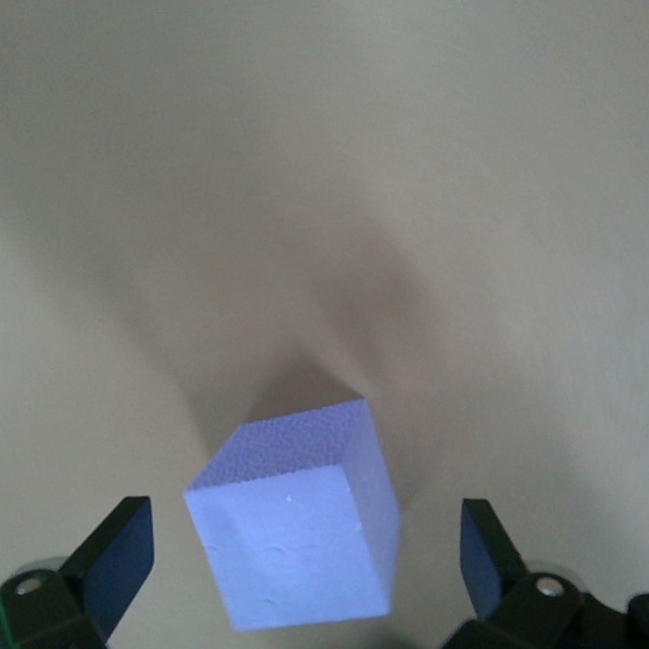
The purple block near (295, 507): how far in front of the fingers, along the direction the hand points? Roughly 0.9 cm ahead of the tips.
